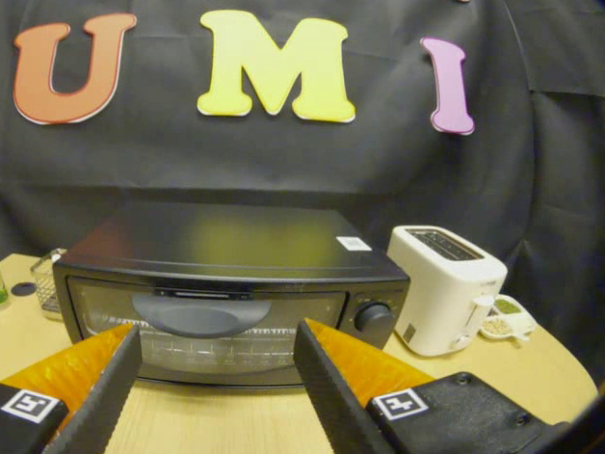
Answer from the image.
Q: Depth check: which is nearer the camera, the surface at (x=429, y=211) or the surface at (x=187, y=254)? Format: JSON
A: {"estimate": "surface at (x=187, y=254)"}
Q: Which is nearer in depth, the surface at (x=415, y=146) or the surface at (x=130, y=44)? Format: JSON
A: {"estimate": "surface at (x=130, y=44)"}
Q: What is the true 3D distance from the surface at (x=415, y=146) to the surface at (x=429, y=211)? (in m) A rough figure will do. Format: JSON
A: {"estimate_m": 0.19}
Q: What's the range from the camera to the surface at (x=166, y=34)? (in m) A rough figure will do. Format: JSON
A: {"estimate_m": 0.49}
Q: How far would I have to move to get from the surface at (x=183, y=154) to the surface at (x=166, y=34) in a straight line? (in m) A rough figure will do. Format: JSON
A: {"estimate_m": 0.32}
